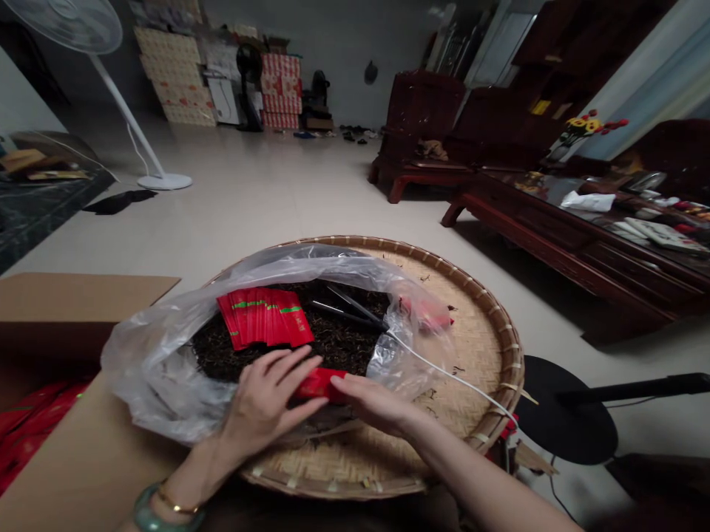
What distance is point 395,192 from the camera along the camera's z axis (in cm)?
193.2

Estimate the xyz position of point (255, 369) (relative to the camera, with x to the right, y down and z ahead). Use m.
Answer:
(-0.123, 0.170, 0.287)

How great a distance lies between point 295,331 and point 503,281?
1.34 meters

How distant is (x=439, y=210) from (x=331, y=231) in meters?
1.09

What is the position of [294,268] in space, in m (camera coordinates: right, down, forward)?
(-0.102, 0.006, 0.394)

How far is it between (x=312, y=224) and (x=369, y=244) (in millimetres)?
873

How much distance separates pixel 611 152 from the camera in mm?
2130

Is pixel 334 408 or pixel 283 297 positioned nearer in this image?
pixel 334 408

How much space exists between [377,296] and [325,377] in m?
0.21

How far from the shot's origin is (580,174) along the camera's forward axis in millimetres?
2312

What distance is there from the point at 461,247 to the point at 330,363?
4.809ft

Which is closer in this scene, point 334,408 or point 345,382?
point 345,382

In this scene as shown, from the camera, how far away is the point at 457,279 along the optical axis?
0.63 m

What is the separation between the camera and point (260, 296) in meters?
0.42

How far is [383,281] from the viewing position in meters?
0.44

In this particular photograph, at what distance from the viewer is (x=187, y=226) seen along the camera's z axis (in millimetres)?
1379

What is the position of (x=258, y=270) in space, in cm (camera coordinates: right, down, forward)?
(-15.8, 1.0, 37.9)

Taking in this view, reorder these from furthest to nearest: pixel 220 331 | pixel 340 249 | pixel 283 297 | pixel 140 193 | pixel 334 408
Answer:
pixel 140 193, pixel 340 249, pixel 283 297, pixel 220 331, pixel 334 408

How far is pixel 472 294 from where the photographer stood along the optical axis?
1.973 ft

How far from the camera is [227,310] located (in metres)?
0.38

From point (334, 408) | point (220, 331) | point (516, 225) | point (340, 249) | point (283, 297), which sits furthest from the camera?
point (516, 225)

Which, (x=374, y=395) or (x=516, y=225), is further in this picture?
(x=516, y=225)

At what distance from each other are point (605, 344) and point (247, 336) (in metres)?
1.56
